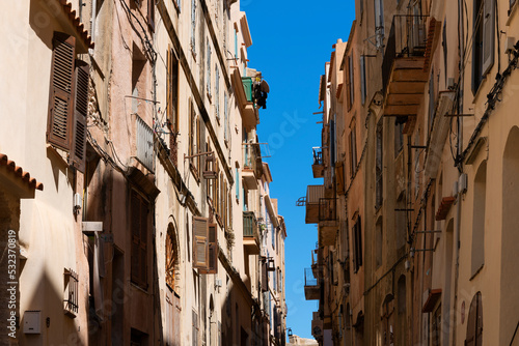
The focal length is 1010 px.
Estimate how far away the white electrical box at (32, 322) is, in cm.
1165.6
